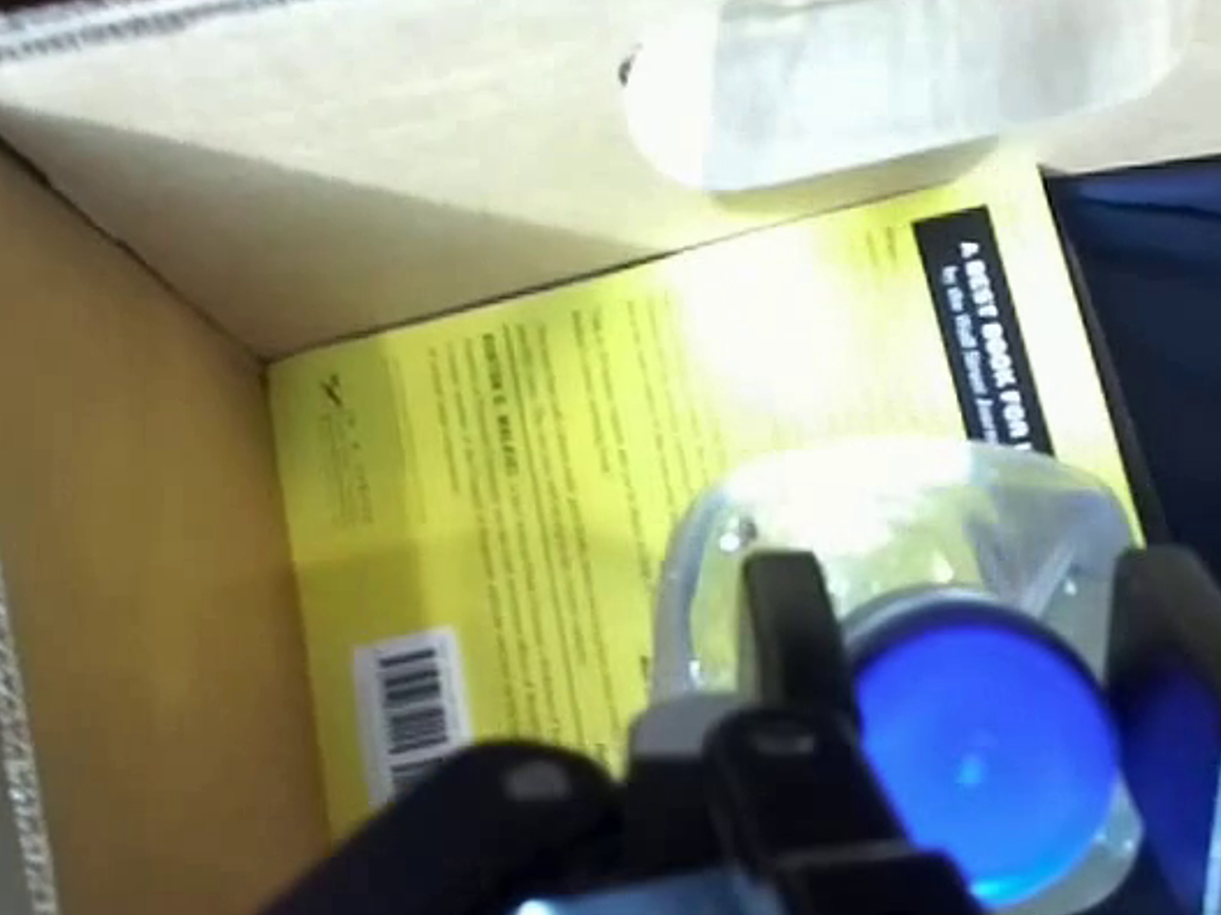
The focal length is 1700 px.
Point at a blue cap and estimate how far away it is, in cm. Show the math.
Location: (990, 740)
Edge pixels: (926, 616), (1063, 874)
Apparent size = sqrt((1063 - 926)^2 + (874 - 616)^2) = 292 px
Physical size ≈ 2.7 cm
Depth = focal length * physical size / apparent size = 1700 * 2.7 / 292 = 15.7 cm
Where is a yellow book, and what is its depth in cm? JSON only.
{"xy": [506, 438], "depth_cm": 43.9}
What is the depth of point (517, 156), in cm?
33.4
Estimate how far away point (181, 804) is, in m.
0.29
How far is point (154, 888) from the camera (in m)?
0.27
